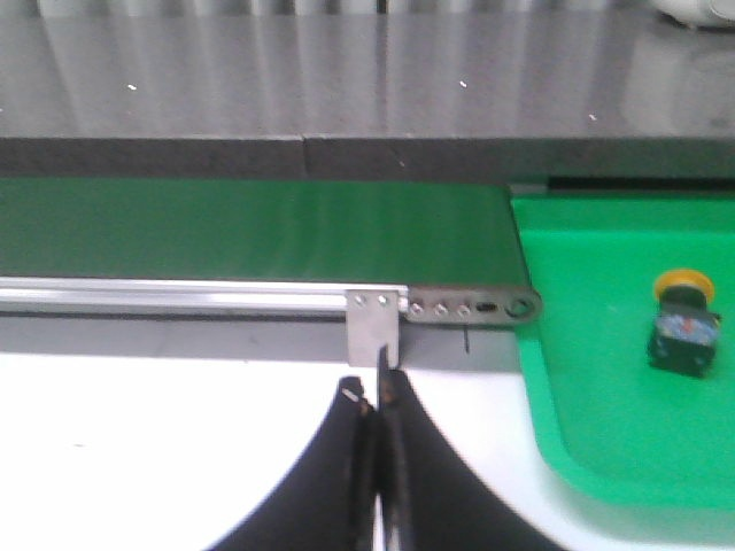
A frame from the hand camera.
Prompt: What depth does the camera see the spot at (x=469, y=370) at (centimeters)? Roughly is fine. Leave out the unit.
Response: 38

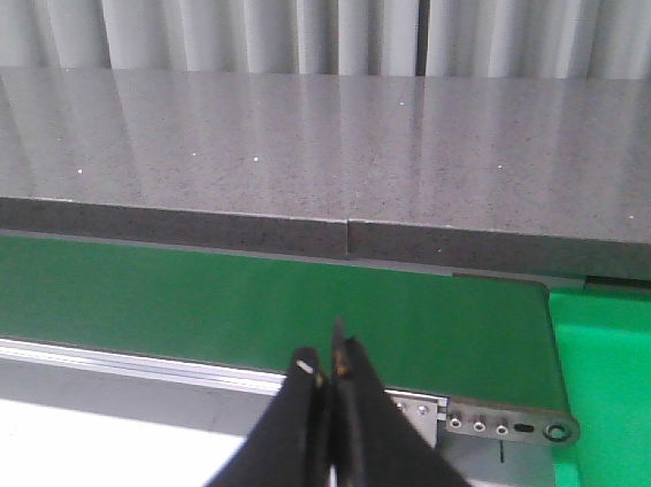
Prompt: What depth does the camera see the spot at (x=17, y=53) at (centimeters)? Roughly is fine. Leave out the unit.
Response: 127

